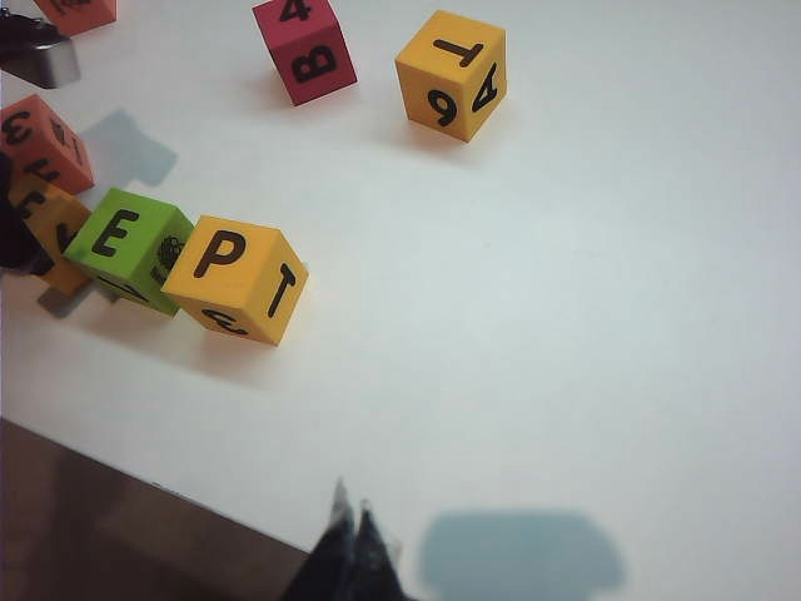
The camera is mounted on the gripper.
Question: Tell me whether the jaws would still fall short of the green cube near <127, 237> once pushed 0.1 m along their axis. Answer yes or no.
Answer: yes

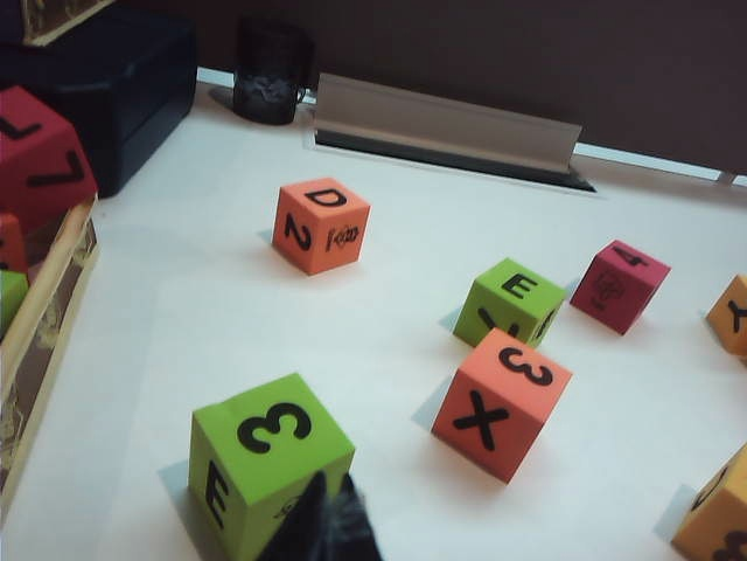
Question: Tell me whether the jaws would still fall short of the dark blue box near <118, 95> once pushed 0.55 m along their axis. Answer yes or no.
Answer: no

